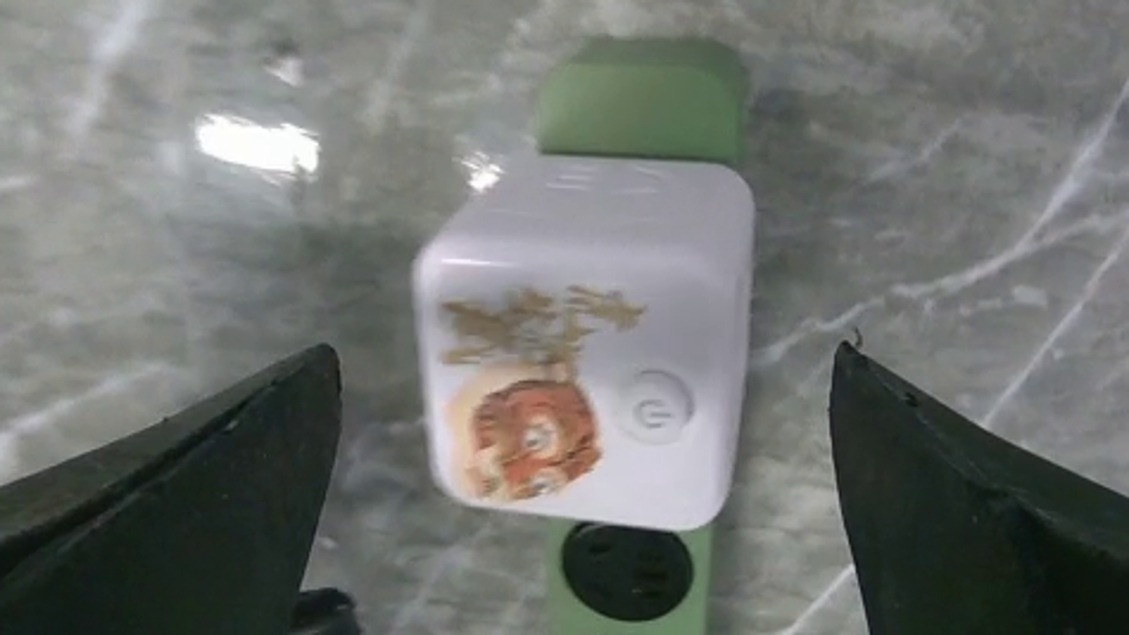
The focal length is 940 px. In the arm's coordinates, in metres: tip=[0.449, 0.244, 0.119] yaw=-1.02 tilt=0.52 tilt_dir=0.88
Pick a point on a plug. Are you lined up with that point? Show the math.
Plug: at (590, 367)
Where the gripper would land: (594, 335)
Error right in the image ~ -0.001 m
Error up in the image ~ -0.005 m
Image right, in the arm's axes = (cos(yaw), sin(yaw)) = (cos(-1.02), sin(-1.02)) = (0.523, -0.852)
Image up, in the arm's axes = (-sin(yaw), cos(yaw)) = (0.852, 0.523)
Move = error right * image right + error up * image up = -0.001 * (0.523, -0.852) + (-0.005) * (0.852, 0.523) = (-0.005, -0.002) m
New position = tip + move = (0.449, 0.244) + (-0.005, -0.002) = (0.444, 0.242) m
Length of the move = sqrt((-0.005)**2 + (-0.002)**2) = 0.005 m
Lined up (within 0.02 m)? 0.005 < 0.02, so yes
